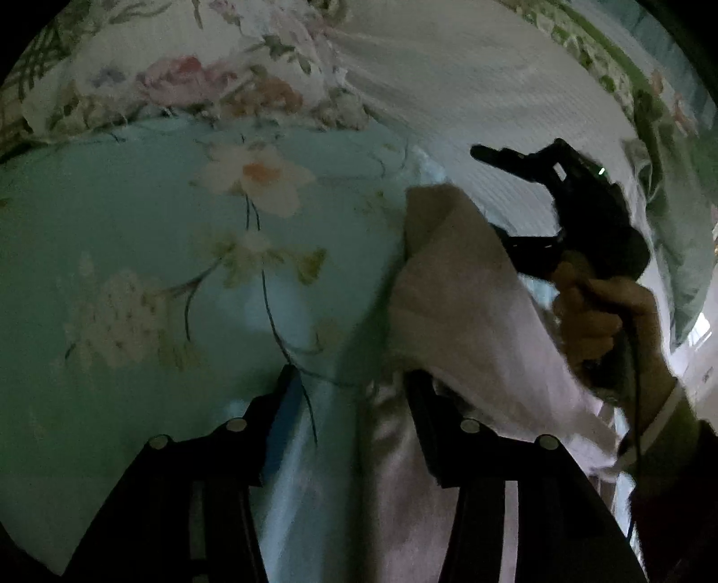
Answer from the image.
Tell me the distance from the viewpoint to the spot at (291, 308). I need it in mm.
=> 140 mm.
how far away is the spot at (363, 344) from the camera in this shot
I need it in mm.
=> 153 mm.
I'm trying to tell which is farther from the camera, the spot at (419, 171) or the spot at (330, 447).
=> The spot at (419, 171).
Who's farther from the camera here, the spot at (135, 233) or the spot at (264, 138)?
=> The spot at (264, 138).
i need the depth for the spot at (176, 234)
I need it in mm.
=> 115 mm.
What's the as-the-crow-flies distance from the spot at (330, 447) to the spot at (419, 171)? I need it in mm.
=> 303 mm.
